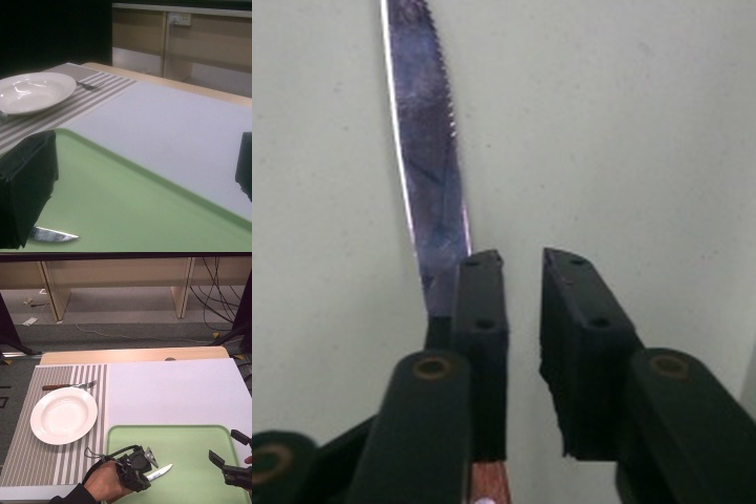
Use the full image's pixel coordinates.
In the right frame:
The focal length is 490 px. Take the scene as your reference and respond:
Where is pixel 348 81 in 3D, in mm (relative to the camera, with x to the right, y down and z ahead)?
(-42, -46, 130)

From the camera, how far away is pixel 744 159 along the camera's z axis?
0.150 m

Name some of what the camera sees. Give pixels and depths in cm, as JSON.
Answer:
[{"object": "knife", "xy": [426, 157], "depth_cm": 12.8}]

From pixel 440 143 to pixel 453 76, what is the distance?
0.068ft

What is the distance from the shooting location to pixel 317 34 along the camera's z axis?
130 millimetres

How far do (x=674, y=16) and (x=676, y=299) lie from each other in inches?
3.40

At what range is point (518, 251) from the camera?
0.436 ft

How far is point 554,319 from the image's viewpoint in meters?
0.091

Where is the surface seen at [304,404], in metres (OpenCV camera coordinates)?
(-0.050, 0.038, 0.119)

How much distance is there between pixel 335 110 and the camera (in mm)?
128

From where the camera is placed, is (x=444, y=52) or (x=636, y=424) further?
(x=444, y=52)

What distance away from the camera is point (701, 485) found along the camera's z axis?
0.050m

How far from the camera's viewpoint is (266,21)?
127mm

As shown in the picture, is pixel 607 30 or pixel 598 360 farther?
pixel 607 30

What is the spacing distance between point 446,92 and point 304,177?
0.145 feet

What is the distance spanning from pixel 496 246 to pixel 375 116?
4.8 centimetres

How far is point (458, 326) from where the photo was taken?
0.247 ft

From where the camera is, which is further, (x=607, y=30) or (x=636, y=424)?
(x=607, y=30)
